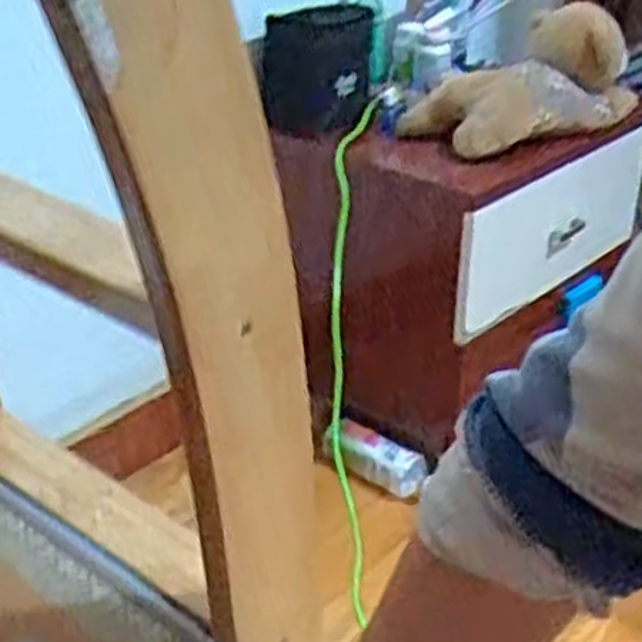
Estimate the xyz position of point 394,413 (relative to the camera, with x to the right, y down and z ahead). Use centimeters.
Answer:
(11.6, 14.5, 159.8)

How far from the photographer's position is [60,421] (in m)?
1.496

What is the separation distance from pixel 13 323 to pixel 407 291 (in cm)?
54.1

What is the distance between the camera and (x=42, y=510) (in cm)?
91.0

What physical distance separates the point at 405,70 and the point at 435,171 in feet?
1.010

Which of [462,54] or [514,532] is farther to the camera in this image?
[462,54]

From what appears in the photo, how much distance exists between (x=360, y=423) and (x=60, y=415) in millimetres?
451

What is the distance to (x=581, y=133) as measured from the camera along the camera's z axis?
4.900ft

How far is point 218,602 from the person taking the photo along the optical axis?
798 mm

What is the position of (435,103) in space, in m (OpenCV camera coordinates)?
(0.169, -0.320, 1.526)

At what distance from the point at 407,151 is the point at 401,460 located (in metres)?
0.453

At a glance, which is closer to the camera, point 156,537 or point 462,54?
point 156,537

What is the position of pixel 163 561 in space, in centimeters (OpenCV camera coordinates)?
(-13.0, 19.9, 82.7)

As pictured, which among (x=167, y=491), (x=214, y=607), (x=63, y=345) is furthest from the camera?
(x=167, y=491)

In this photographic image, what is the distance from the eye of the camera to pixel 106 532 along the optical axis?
0.871 m

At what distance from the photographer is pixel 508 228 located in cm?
142.0

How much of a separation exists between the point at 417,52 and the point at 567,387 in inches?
52.71

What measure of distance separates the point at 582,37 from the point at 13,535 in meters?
1.053

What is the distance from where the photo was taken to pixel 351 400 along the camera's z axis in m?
1.543

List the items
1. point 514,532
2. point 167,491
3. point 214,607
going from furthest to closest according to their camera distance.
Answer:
point 167,491
point 214,607
point 514,532

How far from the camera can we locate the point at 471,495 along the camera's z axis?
37.6 centimetres

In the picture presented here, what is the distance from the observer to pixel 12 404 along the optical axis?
4.691 feet

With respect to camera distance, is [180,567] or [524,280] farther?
[524,280]
